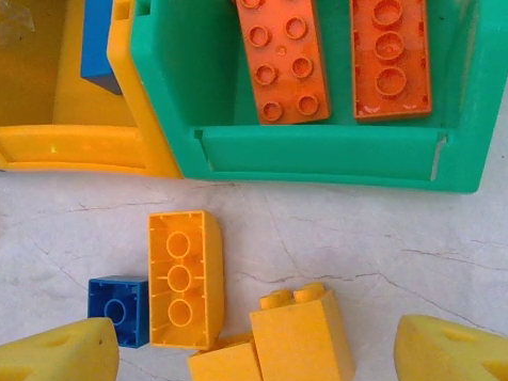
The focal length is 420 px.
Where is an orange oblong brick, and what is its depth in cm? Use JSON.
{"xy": [275, 3], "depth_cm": 17.5}
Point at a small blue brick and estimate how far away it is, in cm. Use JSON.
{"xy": [118, 297], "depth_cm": 21.4}
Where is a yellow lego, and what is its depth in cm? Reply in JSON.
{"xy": [301, 342], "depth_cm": 16.6}
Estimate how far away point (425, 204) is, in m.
0.184
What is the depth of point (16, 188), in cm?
27.2
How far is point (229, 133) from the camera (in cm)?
16.9
